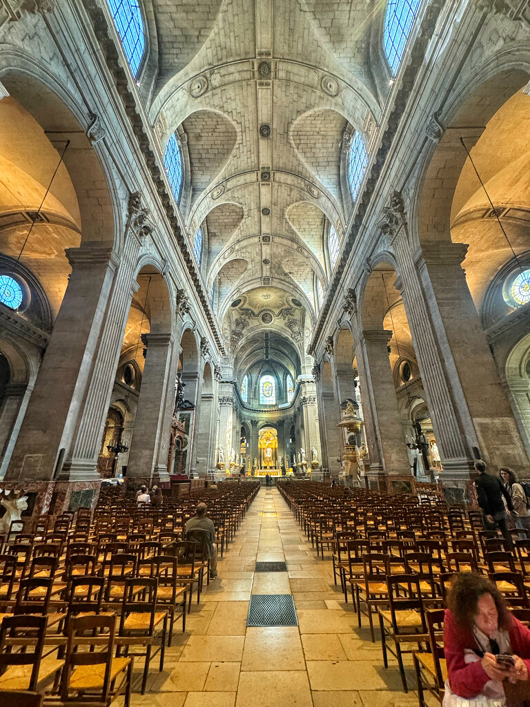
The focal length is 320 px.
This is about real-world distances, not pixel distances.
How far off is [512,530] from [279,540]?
4425 mm

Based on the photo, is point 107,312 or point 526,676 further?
point 107,312

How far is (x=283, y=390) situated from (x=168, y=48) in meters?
40.5

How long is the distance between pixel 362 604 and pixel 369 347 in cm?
1178

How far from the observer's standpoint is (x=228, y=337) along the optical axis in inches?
1388

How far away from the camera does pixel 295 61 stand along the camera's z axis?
1355 cm

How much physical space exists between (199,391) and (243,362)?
942 inches

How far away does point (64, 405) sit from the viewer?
748cm

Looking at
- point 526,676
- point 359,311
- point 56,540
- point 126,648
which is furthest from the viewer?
point 359,311

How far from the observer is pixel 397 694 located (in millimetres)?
2105

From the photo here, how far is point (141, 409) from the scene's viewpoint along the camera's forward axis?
44.2 ft

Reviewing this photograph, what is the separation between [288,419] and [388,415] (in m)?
33.5

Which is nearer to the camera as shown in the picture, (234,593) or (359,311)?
(234,593)

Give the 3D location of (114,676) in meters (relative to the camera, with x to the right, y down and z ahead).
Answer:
(-0.88, 1.89, 1.87)

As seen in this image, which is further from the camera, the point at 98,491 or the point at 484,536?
the point at 98,491

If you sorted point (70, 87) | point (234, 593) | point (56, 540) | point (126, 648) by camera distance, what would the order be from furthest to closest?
point (70, 87) > point (56, 540) > point (234, 593) > point (126, 648)

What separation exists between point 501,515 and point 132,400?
23.8 metres

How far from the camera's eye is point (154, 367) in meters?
14.3

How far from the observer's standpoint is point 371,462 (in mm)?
13266

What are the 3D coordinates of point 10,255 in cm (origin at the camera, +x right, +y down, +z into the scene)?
(-1178, -452, 1480)

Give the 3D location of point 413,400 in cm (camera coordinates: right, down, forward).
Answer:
(1154, 363, 2489)

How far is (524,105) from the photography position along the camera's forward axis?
8.74m

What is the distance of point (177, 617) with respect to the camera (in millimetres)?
3154
